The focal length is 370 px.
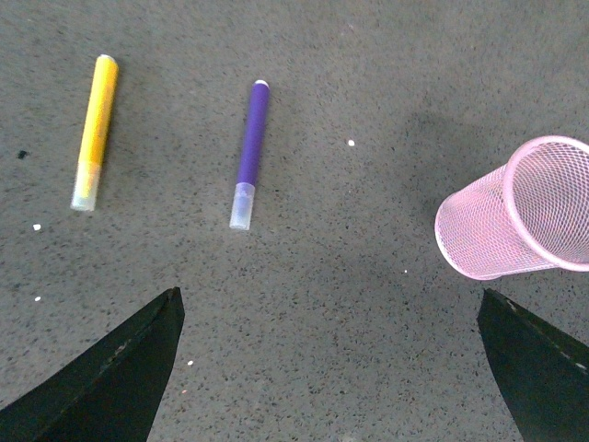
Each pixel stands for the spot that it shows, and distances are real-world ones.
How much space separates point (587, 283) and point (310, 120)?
28.2 cm

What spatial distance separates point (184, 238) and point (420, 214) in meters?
0.196

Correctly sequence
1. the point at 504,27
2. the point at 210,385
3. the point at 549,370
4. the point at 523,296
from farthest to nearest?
the point at 504,27
the point at 523,296
the point at 210,385
the point at 549,370

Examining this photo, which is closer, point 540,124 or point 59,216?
point 59,216

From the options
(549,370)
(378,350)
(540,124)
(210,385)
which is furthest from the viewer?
(540,124)

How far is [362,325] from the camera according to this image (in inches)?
11.07

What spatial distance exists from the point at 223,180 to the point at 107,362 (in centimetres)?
23.8

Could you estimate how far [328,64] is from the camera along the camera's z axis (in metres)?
0.343

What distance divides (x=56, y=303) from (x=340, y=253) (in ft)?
0.686

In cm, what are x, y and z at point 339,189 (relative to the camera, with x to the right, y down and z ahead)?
(3.8, -3.1, 31.0)

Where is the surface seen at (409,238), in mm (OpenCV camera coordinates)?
(97, 10, 307)

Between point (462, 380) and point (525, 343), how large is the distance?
23.0 centimetres

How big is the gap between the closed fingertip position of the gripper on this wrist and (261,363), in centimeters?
18.1

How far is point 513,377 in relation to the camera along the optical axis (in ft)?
0.286

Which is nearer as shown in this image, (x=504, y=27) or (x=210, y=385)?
(x=210, y=385)

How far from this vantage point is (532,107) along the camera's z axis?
1.196ft

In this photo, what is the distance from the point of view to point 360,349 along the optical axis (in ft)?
0.905

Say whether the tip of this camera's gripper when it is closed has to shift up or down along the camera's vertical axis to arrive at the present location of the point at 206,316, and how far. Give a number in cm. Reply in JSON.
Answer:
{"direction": "down", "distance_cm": 4.4}

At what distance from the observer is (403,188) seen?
0.319m

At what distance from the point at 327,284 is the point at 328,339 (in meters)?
0.041

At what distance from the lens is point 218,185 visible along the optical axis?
0.296 m

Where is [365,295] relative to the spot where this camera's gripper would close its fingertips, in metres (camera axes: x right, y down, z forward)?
(0.047, 0.032, 0.187)

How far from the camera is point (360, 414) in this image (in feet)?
0.861

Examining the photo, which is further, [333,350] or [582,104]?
[582,104]

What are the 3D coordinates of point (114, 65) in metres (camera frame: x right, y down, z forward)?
(-0.148, -0.133, 0.300)

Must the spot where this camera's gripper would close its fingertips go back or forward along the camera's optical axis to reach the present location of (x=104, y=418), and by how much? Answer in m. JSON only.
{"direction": "back", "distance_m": 0.036}

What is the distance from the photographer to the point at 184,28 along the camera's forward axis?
1.087 ft
